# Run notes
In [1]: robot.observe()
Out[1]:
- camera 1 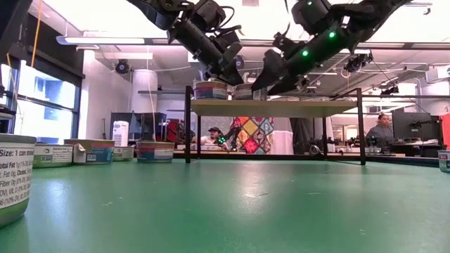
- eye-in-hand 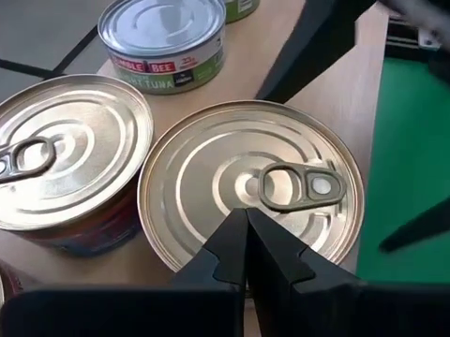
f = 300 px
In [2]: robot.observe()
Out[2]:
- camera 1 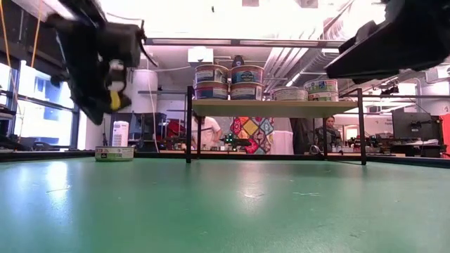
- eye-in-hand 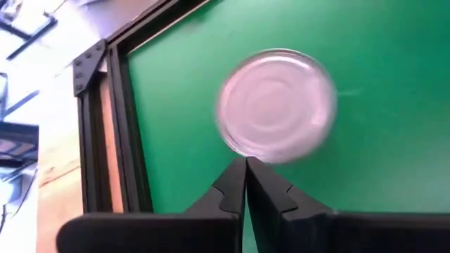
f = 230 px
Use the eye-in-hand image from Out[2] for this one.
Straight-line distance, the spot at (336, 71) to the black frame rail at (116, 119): 239 millimetres.
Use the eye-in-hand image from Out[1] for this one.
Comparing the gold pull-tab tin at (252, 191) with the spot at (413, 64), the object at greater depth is the spot at (413, 64).
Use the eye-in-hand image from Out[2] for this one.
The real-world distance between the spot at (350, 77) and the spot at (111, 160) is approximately 264 millimetres.
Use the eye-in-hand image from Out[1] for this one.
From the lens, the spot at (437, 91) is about 344 millimetres away.
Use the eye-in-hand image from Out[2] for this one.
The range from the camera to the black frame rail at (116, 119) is 268 millimetres.
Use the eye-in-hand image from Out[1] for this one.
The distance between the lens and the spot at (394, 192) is 287 millimetres.
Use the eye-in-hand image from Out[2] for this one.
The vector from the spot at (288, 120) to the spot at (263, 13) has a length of 135 millimetres.
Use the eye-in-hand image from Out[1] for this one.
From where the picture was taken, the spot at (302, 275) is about 60 millimetres away.
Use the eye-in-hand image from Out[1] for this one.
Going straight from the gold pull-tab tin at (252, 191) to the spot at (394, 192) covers 211 millimetres.
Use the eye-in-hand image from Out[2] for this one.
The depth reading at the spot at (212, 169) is 215 millimetres.
